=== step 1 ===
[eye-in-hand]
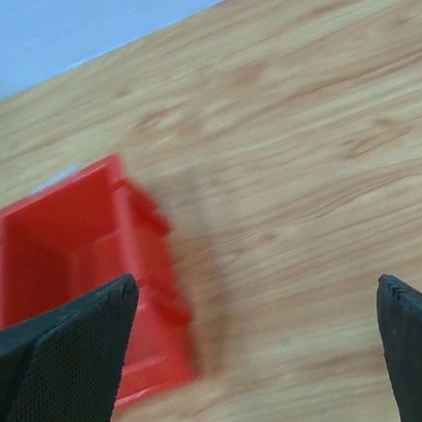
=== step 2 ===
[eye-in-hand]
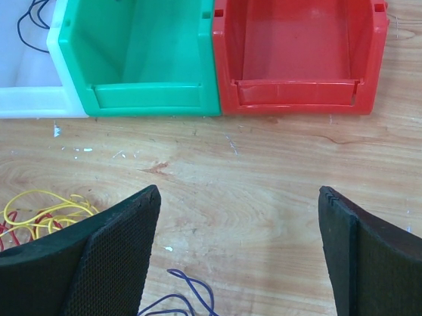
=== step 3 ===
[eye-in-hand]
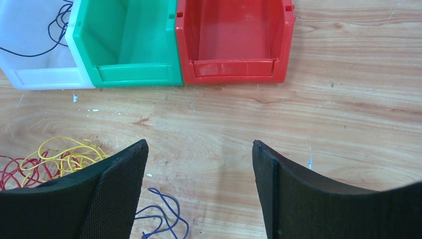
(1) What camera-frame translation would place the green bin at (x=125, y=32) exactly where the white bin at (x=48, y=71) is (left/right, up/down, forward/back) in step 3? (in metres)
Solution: Left 0.080 meters, down 0.073 meters, back 0.053 meters
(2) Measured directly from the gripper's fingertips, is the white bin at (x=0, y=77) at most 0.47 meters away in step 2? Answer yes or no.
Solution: Yes
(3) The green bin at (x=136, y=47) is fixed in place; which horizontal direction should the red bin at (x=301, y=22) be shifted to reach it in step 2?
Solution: Left
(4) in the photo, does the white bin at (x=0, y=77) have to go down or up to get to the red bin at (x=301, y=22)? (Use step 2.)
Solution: Up
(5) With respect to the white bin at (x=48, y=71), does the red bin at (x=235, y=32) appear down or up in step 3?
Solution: Up
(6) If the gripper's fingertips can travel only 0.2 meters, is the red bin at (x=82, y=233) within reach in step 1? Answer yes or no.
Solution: No
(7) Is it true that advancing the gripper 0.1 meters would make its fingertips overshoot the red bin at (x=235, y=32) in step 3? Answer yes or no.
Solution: No
